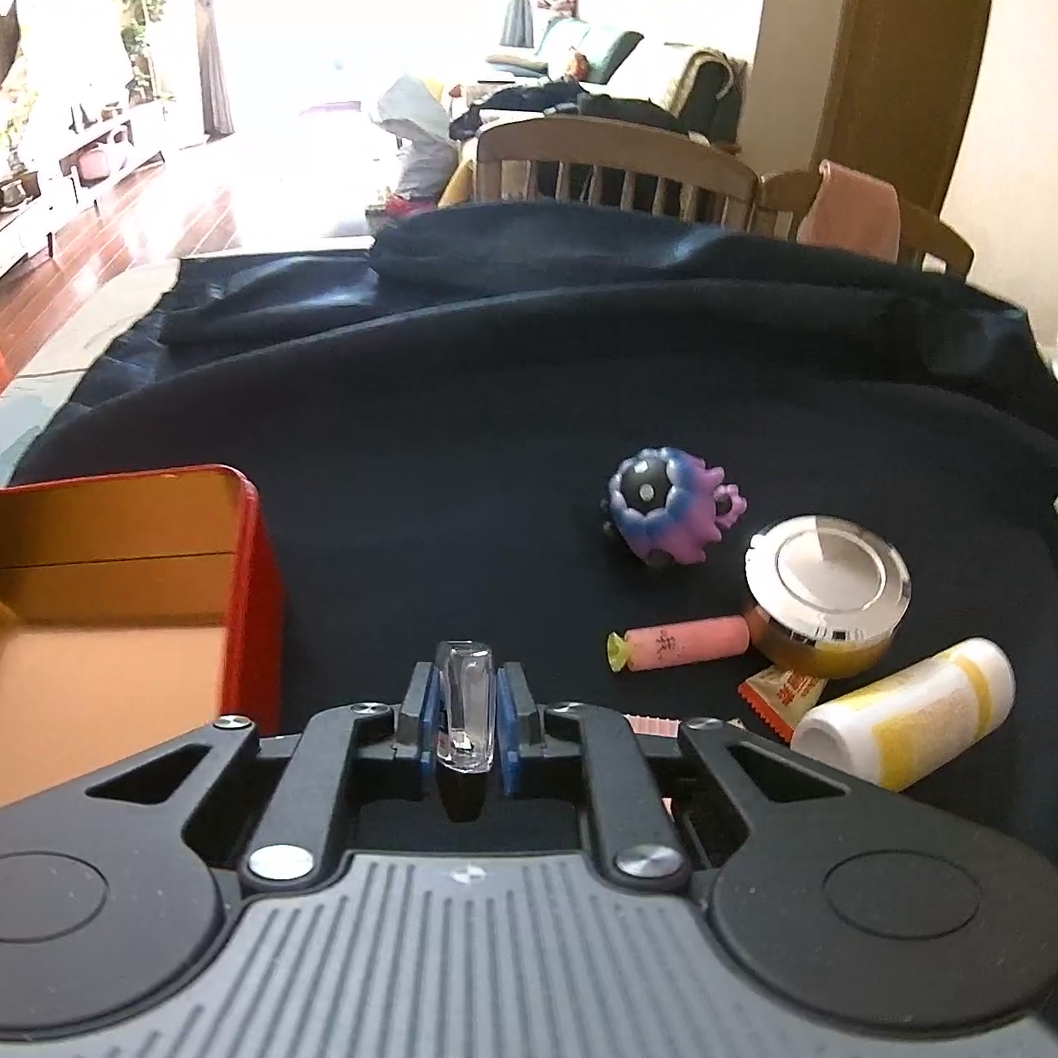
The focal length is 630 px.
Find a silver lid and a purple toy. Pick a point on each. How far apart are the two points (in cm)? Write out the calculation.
Silver lid: pixel (823, 590), depth ≈ 22.2 cm
Purple toy: pixel (669, 506), depth ≈ 24.5 cm
Difference across the image ≈ 7.0 cm
Depth difference = 24.5 − 22.2 = 2.3 cm
Distance = √(difference across the image² + depth difference²) = √(7.0² + 2.3²) = 7.4 cm
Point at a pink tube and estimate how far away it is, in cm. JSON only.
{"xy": [673, 644], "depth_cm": 23.4}
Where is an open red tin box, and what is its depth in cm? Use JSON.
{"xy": [29, 624], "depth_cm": 24.9}
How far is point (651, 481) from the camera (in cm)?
25.5
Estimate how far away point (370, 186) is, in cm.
255.3
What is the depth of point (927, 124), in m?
1.443
